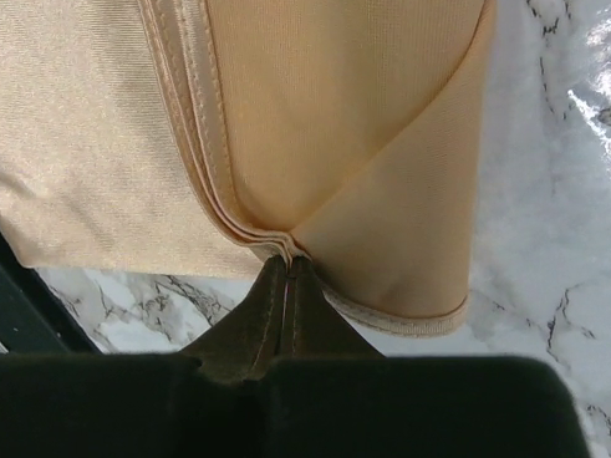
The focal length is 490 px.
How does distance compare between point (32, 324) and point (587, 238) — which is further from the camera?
point (32, 324)

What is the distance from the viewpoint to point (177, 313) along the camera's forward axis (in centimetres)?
19.5

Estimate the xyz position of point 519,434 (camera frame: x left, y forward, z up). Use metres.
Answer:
(-0.013, 0.031, -0.013)

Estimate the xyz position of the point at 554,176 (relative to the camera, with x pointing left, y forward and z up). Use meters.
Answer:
(-0.061, 0.117, 0.013)

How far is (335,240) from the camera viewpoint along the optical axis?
0.135m

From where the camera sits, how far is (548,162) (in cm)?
11.6

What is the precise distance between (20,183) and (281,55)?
0.334ft

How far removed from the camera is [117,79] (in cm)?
13.3

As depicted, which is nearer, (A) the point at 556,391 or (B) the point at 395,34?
(A) the point at 556,391

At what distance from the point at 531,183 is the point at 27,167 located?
0.495ft

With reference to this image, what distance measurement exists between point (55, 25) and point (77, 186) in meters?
0.049

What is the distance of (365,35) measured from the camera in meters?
0.108

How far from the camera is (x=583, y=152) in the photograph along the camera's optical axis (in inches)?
4.41

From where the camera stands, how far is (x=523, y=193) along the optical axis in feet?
0.401

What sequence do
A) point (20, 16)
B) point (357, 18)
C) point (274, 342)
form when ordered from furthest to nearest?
point (20, 16)
point (357, 18)
point (274, 342)

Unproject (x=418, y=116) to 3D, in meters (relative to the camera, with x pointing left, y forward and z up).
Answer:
(-0.026, 0.112, 0.026)

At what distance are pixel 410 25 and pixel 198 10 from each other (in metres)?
0.051

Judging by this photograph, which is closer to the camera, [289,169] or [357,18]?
[357,18]

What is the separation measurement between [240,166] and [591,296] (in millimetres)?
103

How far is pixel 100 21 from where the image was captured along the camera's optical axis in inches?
4.94

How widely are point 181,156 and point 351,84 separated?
0.172 feet

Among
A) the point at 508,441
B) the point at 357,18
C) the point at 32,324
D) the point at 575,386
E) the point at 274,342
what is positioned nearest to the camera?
the point at 508,441

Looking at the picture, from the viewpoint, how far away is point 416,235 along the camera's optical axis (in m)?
0.125
